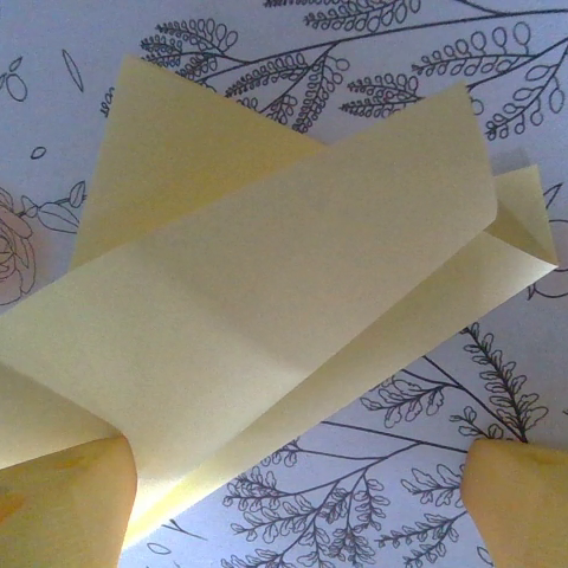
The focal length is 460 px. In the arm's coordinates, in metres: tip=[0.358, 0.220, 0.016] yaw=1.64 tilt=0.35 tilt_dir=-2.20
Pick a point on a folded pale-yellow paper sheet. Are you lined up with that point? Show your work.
Folded pale-yellow paper sheet: pixel (275, 308)
Going straight down, the gripper lands at: (314, 445)
Offset right in the image: about -0.004 m
Offset up in the image: about 0.033 m
Image right, in the arm's axes = (cos(yaw), sin(yaw)) = (cos(1.64), sin(1.64)) = (-0.069, 0.998)
Image up, in the arm's axes = (-sin(yaw), cos(yaw)) = (-0.998, -0.069)
Move = offset right * image right + offset up * image up = -0.004 * (-0.069, 0.998) + 0.033 * (-0.998, -0.069) = (-0.033, -0.006) m
New position = tip + move = (0.358, 0.220) + (-0.033, -0.006) = (0.325, 0.214) m
Length of the move = sqrt((-0.033)^2 + (-0.006)^2) = 0.034 m
Lined up (within 0.02 m)? 0.034 >= 0.02, so no
